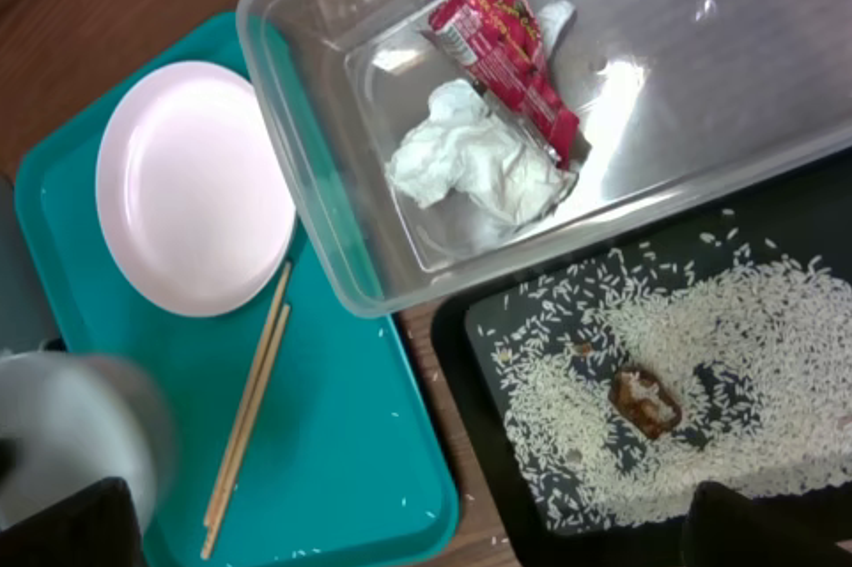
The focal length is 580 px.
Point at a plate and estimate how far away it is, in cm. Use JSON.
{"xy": [193, 197], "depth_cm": 44.7}
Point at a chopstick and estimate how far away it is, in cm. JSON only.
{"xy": [280, 287], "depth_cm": 42.4}
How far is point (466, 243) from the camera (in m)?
0.368
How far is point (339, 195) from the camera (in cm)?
33.6
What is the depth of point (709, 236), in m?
0.322
